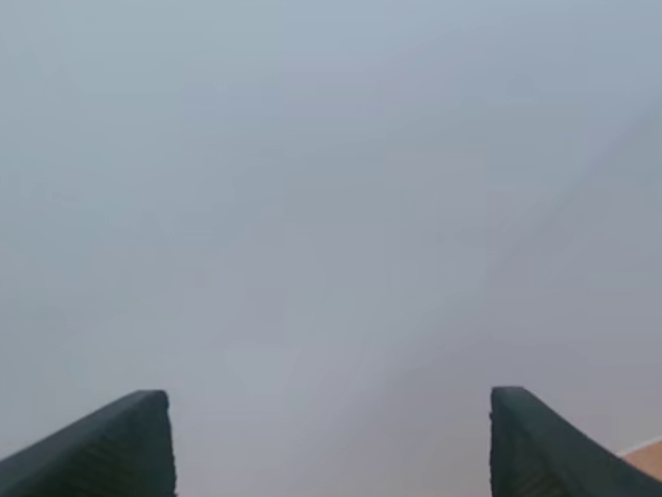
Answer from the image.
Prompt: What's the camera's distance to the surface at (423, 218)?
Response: 372 millimeters

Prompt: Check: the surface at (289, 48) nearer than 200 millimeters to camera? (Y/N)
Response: N

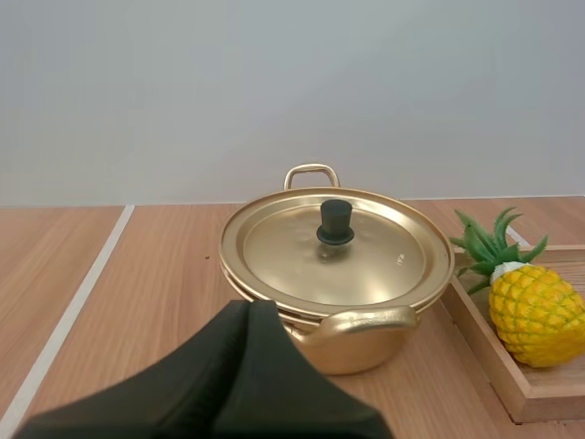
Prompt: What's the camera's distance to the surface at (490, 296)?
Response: 284 millimeters

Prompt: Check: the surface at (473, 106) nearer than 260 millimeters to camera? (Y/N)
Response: N

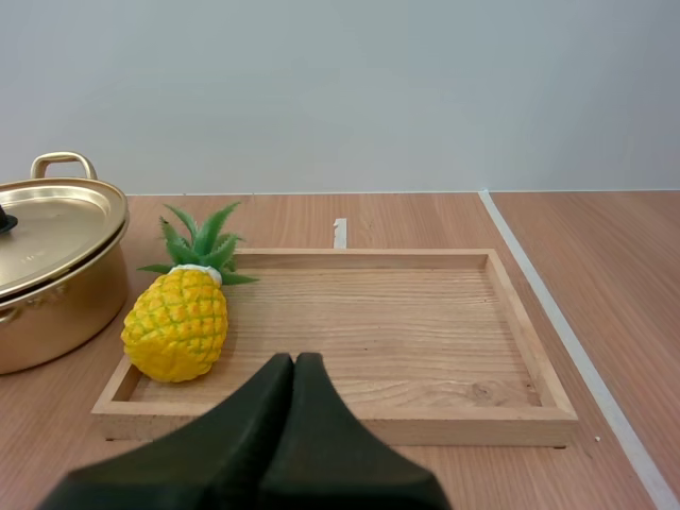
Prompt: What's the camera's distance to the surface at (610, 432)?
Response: 231 millimeters

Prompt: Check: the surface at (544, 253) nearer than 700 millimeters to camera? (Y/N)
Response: Y

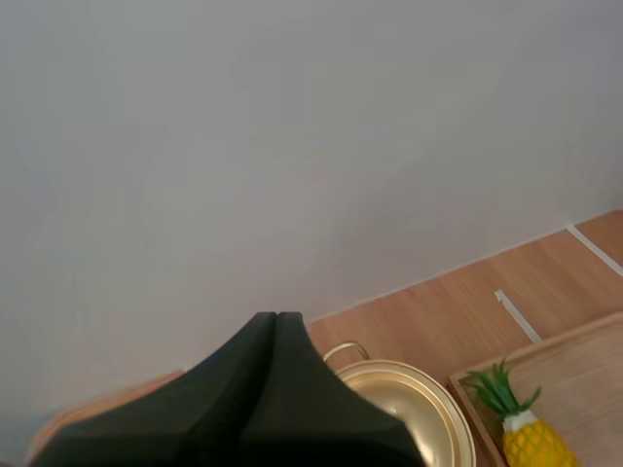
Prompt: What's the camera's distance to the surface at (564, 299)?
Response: 509 millimeters

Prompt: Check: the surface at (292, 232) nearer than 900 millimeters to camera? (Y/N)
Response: Y

